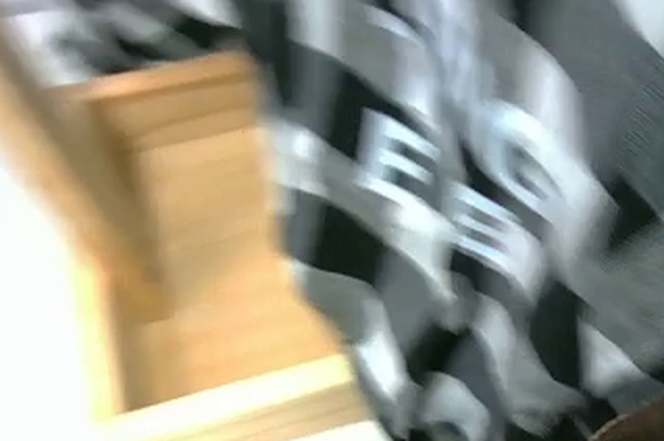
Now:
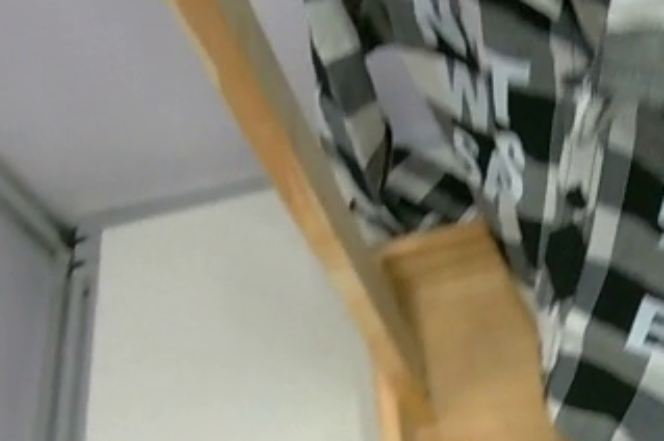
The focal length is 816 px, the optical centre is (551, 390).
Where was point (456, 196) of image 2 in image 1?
[203, 43]
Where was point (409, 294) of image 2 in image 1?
[132, 152]
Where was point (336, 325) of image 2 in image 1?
[35, 196]
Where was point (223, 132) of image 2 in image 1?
out of view
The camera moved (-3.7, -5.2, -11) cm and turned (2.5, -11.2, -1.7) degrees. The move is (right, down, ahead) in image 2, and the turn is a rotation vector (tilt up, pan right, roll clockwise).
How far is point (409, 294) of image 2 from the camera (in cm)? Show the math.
Match in image 1: (132, 152)
Lens distortion: small
With the camera's turn undone = (132, 152) rotated by (-2.5, 11.2, 1.7) degrees = (327, 197)
Disparity in y = 197 - 294 = -97 px
Pixels from centre = 197 - 390 = -193 px
Depth = (focal length * move down - pixels from centre * move ahead) / disparity = (816 * (-5.2) - (-193) * (-11)) / (-97) = (-4243.2 - 2123) / (-97) = -6366.2 / (-97) = 65.6 cm
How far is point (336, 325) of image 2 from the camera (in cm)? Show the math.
Match in image 1: (35, 196)
Lens distortion: too large to triangulate
Depth by eye ≈ 66.4 cm
